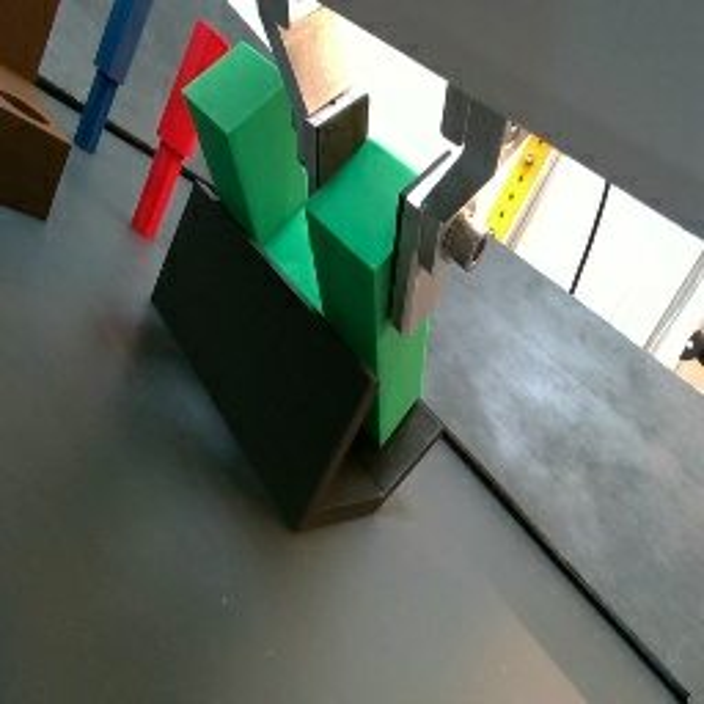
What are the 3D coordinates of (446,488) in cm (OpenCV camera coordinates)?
(6.7, 6.5, 27.9)

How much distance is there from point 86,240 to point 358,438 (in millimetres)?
152

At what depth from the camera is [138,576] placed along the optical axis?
0.10m

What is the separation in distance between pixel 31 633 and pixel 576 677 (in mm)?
217

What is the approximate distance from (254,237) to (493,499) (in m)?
0.25

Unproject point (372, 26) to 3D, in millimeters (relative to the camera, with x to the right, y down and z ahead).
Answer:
(6, -48, 84)

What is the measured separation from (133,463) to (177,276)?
0.09m

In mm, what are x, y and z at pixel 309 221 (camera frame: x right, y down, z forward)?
(-11, -31, 132)

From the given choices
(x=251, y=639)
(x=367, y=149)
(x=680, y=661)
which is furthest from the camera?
(x=680, y=661)

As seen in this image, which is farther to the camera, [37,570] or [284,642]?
[284,642]

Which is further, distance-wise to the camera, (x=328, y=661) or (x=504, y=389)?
(x=504, y=389)

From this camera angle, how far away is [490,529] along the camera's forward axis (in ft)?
0.91

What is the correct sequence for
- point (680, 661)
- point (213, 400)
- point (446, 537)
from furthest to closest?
point (680, 661) > point (446, 537) > point (213, 400)

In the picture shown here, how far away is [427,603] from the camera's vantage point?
0.17 metres

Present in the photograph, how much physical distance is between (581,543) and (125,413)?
0.31 metres

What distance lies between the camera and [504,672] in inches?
6.48

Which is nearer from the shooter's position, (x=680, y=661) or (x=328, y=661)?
(x=328, y=661)

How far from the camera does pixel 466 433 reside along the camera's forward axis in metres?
0.36

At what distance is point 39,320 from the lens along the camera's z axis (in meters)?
0.14

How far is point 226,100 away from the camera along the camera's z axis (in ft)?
0.52

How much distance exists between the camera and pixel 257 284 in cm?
16.8

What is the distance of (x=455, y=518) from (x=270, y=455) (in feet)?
0.46

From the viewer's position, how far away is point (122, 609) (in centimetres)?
9.1
